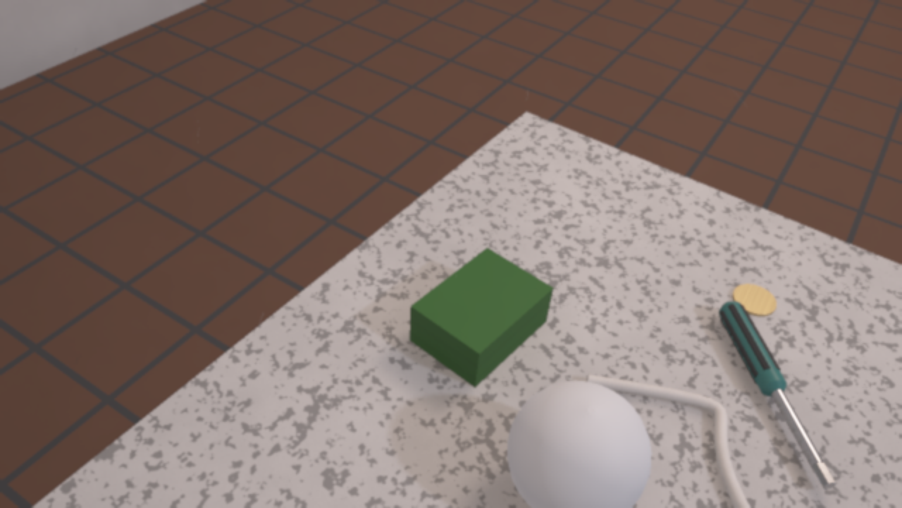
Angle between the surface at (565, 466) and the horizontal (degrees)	49
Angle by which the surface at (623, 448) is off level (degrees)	36
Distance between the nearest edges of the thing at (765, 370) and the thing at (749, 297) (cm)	0.7
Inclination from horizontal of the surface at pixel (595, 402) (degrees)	10
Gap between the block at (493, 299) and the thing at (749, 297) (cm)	10.7
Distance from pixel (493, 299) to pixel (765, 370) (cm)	13.4
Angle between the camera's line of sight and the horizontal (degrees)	42
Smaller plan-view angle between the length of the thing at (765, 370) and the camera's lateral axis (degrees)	82
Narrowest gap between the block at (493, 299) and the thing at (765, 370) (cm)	9.1
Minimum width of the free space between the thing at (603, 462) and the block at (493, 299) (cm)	3.6
